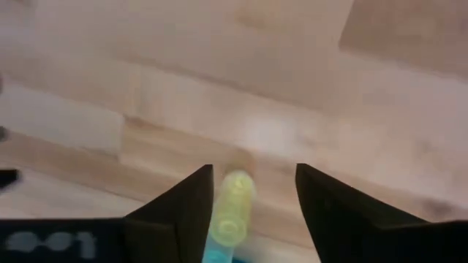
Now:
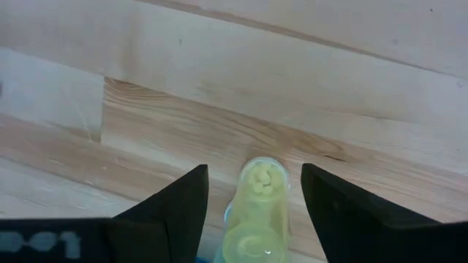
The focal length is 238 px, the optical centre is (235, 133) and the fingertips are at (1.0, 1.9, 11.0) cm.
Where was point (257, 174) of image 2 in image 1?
[233, 182]
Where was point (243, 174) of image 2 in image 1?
[224, 182]
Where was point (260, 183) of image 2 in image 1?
[236, 188]
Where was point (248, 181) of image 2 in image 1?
[227, 188]
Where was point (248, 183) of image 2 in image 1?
[227, 189]
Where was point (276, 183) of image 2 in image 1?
[246, 187]
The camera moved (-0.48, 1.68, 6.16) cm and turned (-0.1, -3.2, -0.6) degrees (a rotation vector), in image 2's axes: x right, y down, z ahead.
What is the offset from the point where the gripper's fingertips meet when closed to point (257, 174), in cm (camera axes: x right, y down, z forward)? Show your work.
Match in image 1: (233, 182)
Lens distortion: small, but the point shifts too little to triangulate reliably
Depth by eye ~ 13.3 cm
Right of the camera = (x - centre x) * depth / focal length = (257 - 235) * 13.3 / 238 = 1.2 cm
Down from the camera = (y - centre y) * depth / focal length = (174 - 133) * 13.3 / 238 = 2.3 cm
Offset = (right, down, depth) - fingertips = (1.2, 2.3, 13.3) - (1.0, 1.9, 11.0) = (0.2, 0.4, 2.3) cm
Is that point where the fingertips would close? no
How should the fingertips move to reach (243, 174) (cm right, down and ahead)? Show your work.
Match in image 1: (224, 182)
Lens distortion: small
Corrected for the turn = (224, 182) rotated by (0.1, 3.2, 0.6) degrees = (237, 181)
Parallax in y = 181 - 174 = 7 px, too small to triangulate
Depth by eye ~ 13.7 cm
Right of the camera = (x - centre x) * depth / focal length = (243 - 235) * 13.7 / 238 = 0.5 cm
Down from the camera = (y - centre y) * depth / focal length = (174 - 133) * 13.7 / 238 = 2.4 cm
Offset = (right, down, depth) - fingertips = (0.5, 2.4, 13.7) - (1.0, 1.9, 11.0) = (-0.5, 0.5, 2.7) cm
Is that point where the fingertips would close? no
